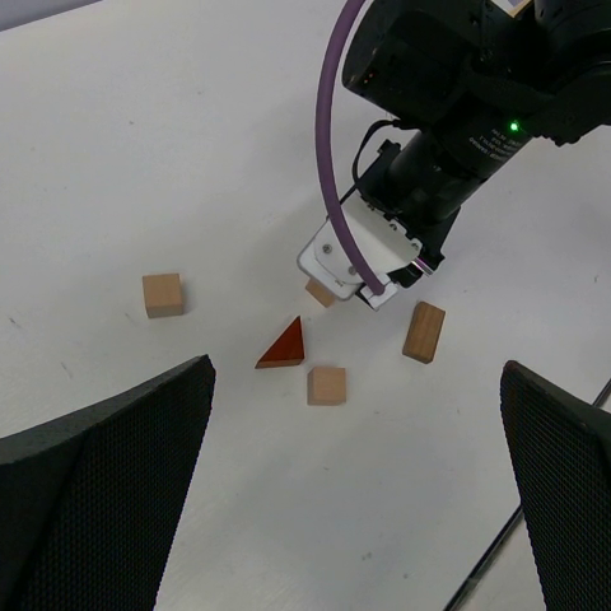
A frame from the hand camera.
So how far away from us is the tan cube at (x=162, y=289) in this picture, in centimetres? I'd say 42.9 cm.
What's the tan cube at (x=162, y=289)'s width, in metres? About 0.031 m.
